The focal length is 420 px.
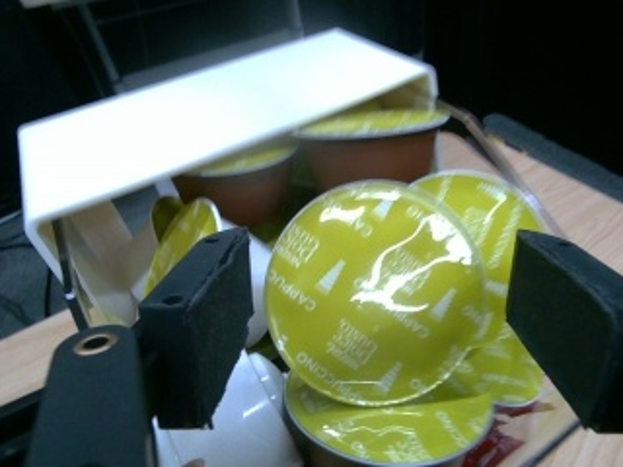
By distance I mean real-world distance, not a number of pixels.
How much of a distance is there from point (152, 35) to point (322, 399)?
1.759 m

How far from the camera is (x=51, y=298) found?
1.314 m

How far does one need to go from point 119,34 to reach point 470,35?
1212 millimetres

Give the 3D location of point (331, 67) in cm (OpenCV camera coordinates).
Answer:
(0.8, -6.5, 16.6)

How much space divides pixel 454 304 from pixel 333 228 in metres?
0.033

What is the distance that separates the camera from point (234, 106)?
0.151 metres

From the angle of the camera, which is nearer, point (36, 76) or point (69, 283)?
point (69, 283)

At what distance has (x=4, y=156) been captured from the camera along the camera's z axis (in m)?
1.484

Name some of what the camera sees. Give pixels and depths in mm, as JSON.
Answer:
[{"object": "raised lid", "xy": [209, 117], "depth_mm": 146}]

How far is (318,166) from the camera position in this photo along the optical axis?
0.141 meters

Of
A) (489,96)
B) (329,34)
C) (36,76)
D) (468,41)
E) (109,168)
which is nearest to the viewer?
(109,168)

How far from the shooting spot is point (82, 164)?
13.2 centimetres

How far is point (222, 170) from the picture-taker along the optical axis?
0.134 meters

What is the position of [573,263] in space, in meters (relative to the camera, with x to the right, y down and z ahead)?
(0.048, 0.006, 0.075)

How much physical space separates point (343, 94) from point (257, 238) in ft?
0.193

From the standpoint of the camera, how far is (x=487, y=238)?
120 millimetres

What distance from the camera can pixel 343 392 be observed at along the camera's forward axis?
98mm

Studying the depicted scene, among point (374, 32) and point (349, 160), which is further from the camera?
point (374, 32)
